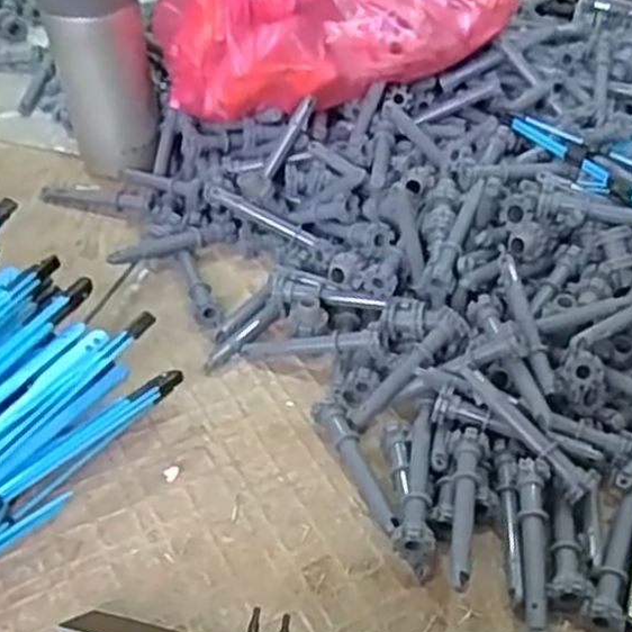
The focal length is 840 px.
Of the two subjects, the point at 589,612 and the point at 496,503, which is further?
the point at 496,503

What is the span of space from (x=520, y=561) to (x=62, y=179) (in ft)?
1.59

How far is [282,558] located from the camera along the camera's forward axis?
426mm

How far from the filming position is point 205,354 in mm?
546

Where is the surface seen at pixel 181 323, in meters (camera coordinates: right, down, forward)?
(-0.087, 0.007, 0.570)

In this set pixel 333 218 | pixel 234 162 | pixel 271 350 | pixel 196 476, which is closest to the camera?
pixel 196 476

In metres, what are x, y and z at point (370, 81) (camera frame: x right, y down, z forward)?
(0.042, -0.169, 0.633)

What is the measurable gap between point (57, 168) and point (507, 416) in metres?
0.45

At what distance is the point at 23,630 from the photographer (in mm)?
401

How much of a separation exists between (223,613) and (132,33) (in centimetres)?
43.1

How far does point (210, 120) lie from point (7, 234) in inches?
6.75

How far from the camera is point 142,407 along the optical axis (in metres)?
0.48

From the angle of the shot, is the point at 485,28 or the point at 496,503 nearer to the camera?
the point at 496,503

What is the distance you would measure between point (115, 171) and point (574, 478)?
447 mm

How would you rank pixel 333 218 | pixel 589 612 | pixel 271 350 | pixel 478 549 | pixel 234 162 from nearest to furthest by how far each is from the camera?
pixel 589 612 < pixel 478 549 < pixel 271 350 < pixel 333 218 < pixel 234 162

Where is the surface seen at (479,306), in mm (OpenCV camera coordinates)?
(99, -5, 497)

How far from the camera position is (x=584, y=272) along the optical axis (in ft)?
1.70

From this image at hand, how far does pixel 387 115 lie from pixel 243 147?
0.378 feet

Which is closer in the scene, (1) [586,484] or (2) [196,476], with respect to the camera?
(1) [586,484]

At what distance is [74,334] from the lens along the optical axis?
0.47m

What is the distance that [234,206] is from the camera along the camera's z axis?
615 mm

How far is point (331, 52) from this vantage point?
0.61 meters

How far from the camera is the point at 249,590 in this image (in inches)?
16.18
